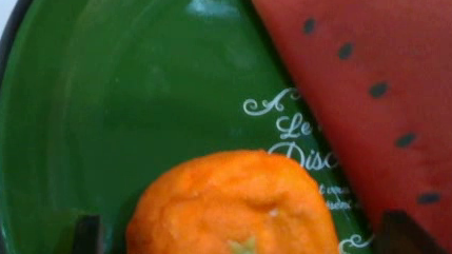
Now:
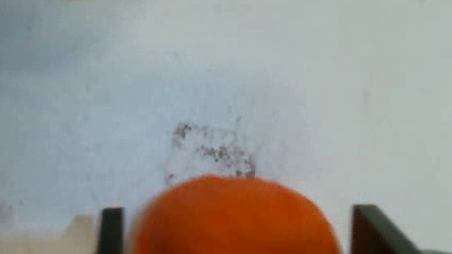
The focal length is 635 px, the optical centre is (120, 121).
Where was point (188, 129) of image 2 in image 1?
out of view
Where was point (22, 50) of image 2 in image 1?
out of view
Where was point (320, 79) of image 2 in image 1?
out of view
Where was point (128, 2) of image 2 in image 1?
out of view
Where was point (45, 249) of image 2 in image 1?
out of view
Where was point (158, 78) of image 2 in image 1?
out of view
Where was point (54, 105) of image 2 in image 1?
out of view
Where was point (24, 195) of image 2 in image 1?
out of view
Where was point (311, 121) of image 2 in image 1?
out of view
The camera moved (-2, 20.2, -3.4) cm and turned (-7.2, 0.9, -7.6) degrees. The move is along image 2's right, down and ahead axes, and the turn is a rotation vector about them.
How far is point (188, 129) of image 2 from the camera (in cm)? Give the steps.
Match in image 1: out of view, so can't triangulate
Estimated depth ~ 23.5 cm
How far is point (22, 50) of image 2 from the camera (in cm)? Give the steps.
Match in image 1: out of view, so can't triangulate
Estimated depth ~ 23.2 cm
